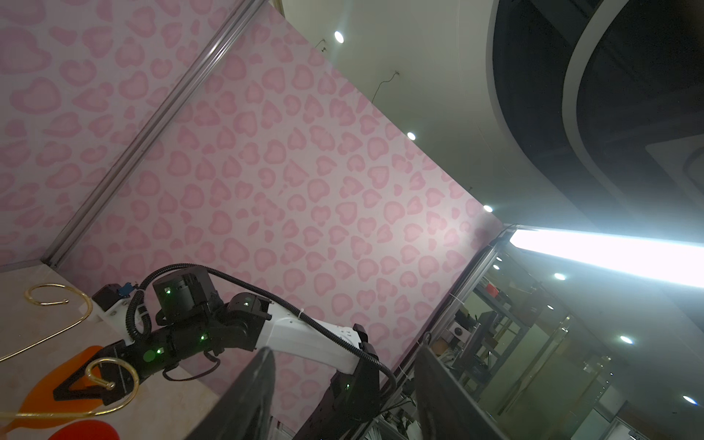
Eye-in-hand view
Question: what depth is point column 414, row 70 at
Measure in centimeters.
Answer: 218.5 cm from the camera.

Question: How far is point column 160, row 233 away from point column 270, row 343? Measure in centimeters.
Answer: 57.6 cm

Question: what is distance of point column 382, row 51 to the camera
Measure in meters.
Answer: The depth is 2.244 m.

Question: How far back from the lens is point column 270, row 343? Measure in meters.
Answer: Somewhere near 0.396 m.

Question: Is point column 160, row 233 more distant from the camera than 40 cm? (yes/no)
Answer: Yes

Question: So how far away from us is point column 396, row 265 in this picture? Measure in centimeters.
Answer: Somewhere near 81.6 cm.

